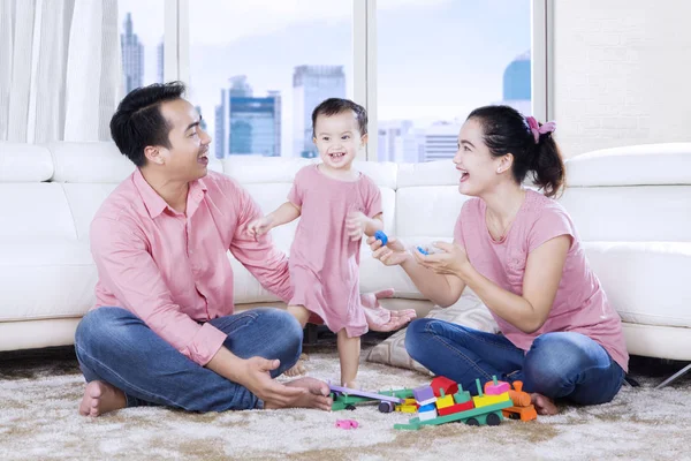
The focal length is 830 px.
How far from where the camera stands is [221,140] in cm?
505

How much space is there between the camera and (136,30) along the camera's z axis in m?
4.57

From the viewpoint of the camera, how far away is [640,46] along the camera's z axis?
192 inches

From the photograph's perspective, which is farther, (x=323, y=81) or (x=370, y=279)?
(x=323, y=81)

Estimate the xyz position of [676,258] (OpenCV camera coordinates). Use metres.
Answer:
(0.83, 0.07, 2.08)

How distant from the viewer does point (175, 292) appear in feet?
6.40

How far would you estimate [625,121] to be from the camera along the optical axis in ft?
16.1

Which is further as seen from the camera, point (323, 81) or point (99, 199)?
point (323, 81)

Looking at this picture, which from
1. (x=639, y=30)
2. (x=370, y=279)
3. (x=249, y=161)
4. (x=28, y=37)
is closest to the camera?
(x=370, y=279)

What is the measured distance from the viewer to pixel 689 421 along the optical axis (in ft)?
5.77

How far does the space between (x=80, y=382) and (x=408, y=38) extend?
341cm

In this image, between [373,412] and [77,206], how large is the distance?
162 cm

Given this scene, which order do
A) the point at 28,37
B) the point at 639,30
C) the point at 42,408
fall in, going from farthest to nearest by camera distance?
the point at 639,30 → the point at 28,37 → the point at 42,408

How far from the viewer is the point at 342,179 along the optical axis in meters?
2.19

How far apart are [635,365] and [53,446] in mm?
1727

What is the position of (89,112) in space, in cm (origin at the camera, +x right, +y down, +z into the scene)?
(-131, -60, 423)

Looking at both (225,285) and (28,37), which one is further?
(28,37)

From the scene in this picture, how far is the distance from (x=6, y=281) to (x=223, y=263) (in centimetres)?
69

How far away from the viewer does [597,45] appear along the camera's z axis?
16.3ft

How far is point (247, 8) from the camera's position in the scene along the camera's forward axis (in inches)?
193

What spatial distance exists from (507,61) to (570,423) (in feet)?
12.6

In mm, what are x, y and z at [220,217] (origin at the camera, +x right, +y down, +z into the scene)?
(-312, -33, 2066)

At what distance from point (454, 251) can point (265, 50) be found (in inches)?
137
